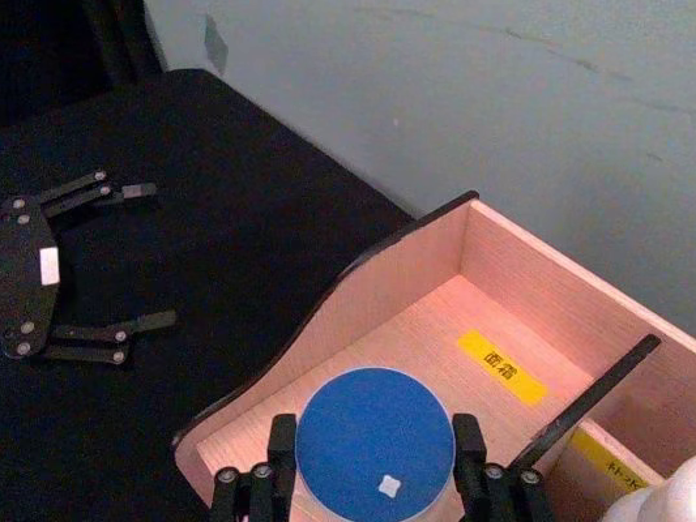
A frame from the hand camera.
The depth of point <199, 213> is 0.49 m.
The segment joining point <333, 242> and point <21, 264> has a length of 0.25 m.
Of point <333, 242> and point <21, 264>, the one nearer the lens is point <21, 264>.
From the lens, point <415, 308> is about 0.29 m away.
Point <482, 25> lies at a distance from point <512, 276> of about 0.16 m.
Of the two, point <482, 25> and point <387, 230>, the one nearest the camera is point <482, 25>.
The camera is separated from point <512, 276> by 0.26 m.
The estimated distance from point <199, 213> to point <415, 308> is 0.28 m.
